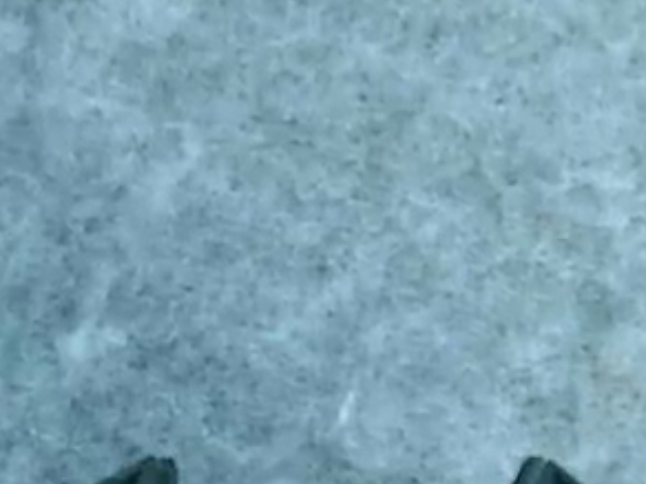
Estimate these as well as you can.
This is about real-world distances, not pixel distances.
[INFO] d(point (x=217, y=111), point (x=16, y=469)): 2.2 inches
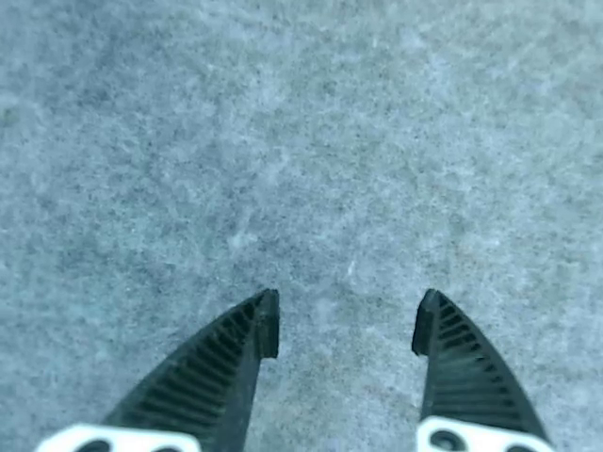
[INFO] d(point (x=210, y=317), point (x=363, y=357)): 2.0 inches
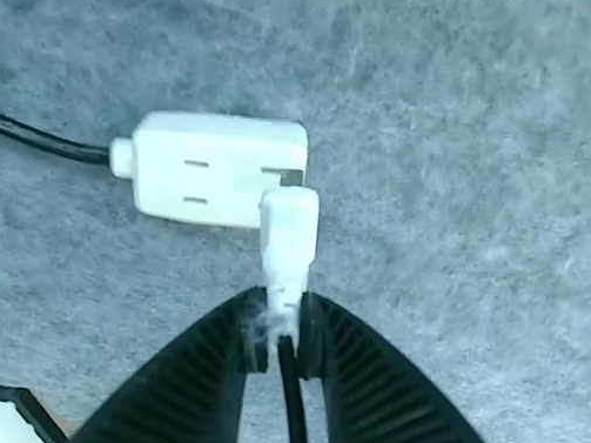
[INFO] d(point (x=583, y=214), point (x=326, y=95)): 3.8 inches
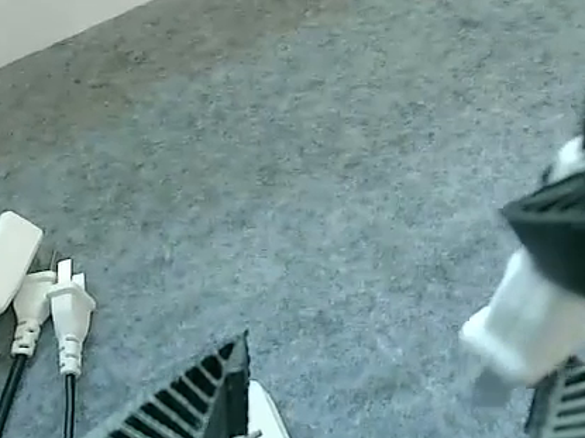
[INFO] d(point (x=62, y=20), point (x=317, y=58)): 8.2 inches
